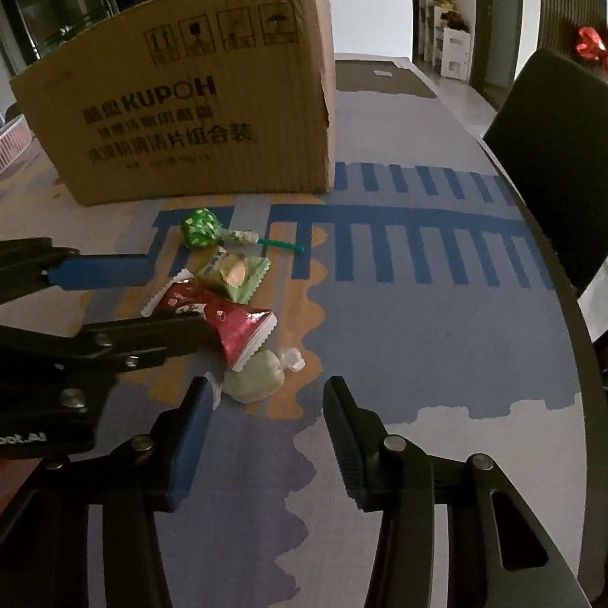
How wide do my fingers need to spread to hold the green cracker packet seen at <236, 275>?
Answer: 3.1 cm
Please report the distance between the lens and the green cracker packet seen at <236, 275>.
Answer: 16.2 cm
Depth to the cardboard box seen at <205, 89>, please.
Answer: 14.5 cm
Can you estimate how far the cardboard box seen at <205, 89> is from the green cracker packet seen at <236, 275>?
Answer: 11.1 cm
